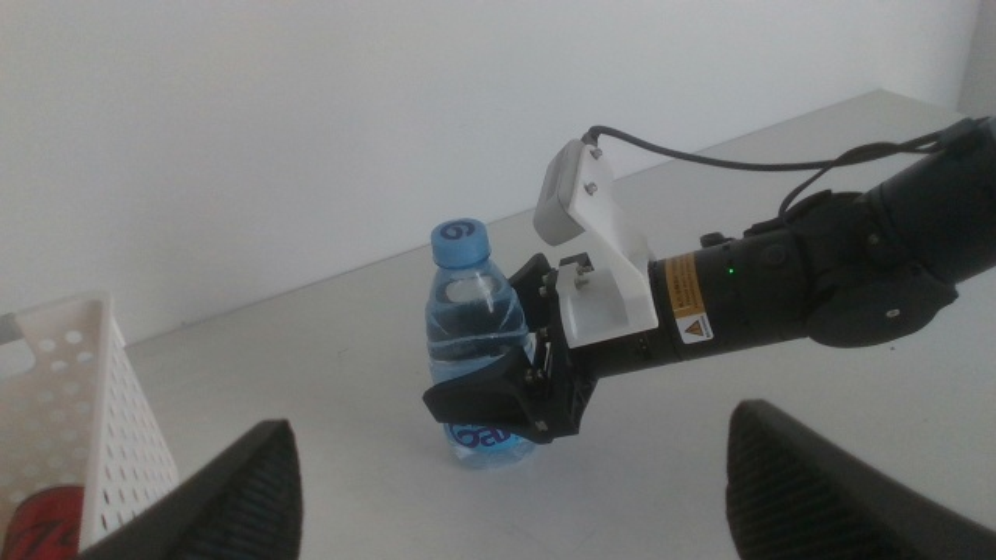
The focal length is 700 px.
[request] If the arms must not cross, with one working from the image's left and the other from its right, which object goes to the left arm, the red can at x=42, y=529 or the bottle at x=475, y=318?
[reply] The red can.
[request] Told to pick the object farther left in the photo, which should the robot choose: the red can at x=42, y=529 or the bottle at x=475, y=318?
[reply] The red can.
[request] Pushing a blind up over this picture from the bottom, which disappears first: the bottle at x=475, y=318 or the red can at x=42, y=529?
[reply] The red can.
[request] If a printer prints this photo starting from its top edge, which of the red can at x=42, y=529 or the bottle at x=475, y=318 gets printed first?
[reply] The bottle.
